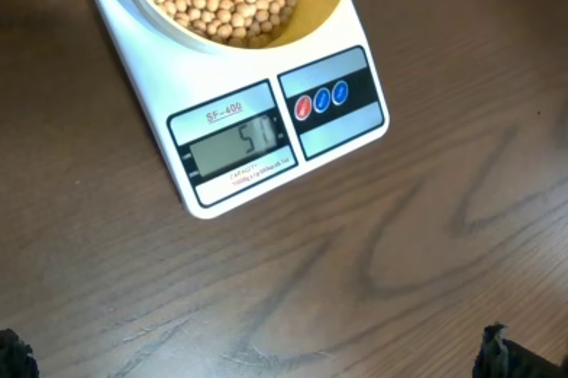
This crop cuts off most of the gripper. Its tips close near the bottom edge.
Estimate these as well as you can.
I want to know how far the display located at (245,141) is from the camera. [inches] It's about 10.8 inches away.
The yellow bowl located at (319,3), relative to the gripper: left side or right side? My answer: right.
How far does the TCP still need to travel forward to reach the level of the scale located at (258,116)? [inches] Around 7.9 inches to go.
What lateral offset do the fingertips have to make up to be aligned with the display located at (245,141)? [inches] Approximately 0.3 inches left.
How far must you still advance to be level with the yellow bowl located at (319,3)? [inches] It's 8.0 inches.
